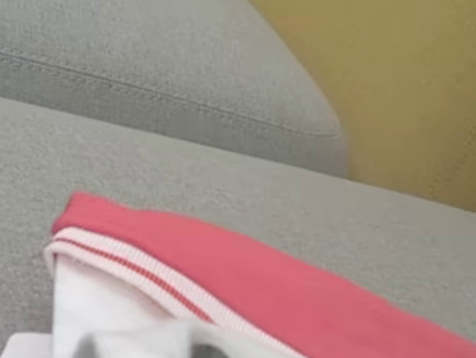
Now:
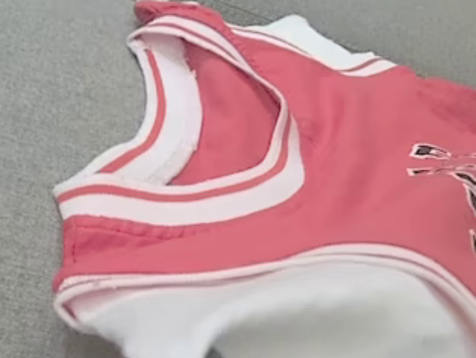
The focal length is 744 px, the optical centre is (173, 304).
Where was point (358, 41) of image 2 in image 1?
[106, 69]
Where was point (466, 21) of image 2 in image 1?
[220, 34]
